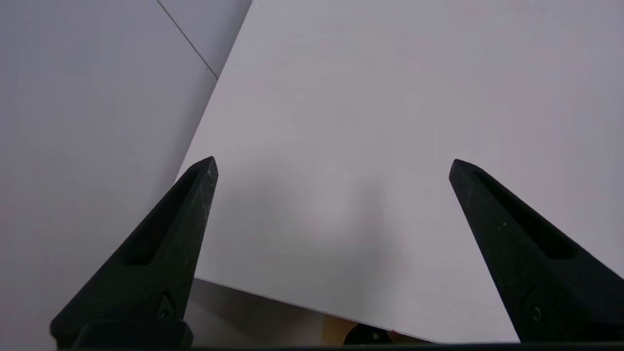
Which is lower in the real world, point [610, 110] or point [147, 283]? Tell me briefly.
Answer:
It's point [610, 110].
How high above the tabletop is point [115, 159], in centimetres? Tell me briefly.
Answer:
Its height is 5.5 cm.
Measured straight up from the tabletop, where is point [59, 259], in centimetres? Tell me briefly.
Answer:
Its height is 5.7 cm.
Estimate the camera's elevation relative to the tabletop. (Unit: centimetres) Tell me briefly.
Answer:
It's 21.1 cm up.
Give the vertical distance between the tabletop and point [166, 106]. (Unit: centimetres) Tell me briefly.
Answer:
It's 3.4 cm up.
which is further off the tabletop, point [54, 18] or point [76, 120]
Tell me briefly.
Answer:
Point [54, 18] is higher.
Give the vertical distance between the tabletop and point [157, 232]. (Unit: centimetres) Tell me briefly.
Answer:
Its height is 14.3 cm.
